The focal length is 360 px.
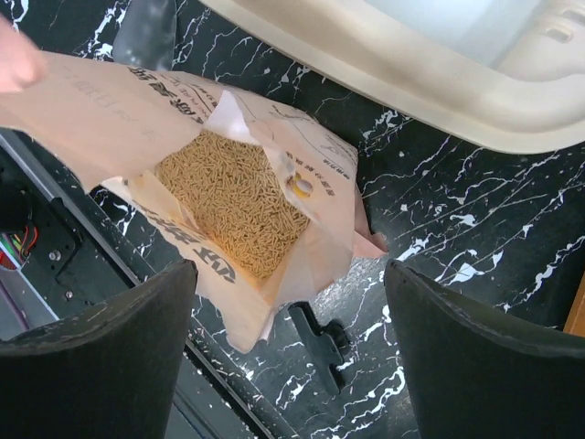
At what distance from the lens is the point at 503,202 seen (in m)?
0.31

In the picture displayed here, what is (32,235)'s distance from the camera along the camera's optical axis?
46.7 cm

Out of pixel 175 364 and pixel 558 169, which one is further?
pixel 558 169

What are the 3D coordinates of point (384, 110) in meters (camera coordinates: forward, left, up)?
(0.327, -0.081, 0.104)

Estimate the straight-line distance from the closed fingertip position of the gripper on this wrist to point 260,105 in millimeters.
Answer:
125

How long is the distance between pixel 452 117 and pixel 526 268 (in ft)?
0.54

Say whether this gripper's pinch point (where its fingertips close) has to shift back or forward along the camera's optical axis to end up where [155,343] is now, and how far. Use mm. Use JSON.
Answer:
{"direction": "back", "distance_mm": 45}

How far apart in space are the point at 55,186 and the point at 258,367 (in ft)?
1.16

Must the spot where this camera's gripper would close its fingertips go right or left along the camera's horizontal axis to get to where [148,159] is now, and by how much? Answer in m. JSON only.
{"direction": "left", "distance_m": 0.046}

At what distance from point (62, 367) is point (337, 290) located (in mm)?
314

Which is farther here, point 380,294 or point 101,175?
point 380,294

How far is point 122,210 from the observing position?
1.410 ft

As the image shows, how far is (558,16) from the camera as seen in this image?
0.21 metres

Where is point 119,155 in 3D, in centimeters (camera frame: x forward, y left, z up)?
(11.0, 5.5, 2.1)

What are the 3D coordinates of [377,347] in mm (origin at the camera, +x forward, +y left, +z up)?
(357, -81, -125)

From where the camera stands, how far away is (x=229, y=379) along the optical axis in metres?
0.43

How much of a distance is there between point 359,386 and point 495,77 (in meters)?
0.30

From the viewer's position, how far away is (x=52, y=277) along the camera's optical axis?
0.47 metres

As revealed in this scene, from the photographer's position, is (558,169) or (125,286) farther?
(125,286)

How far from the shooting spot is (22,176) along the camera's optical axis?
1.523 feet

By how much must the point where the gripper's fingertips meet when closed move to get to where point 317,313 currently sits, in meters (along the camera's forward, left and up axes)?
(0.223, -0.024, -0.074)

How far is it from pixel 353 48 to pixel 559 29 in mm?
121

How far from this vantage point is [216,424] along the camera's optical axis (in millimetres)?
426

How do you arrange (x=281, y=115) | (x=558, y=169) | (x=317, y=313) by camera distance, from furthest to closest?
(x=317, y=313), (x=558, y=169), (x=281, y=115)

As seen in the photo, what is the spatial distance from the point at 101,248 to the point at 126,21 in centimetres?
27.0

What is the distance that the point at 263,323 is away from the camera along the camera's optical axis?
0.17m

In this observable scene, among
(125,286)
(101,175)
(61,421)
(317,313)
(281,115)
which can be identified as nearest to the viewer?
(61,421)
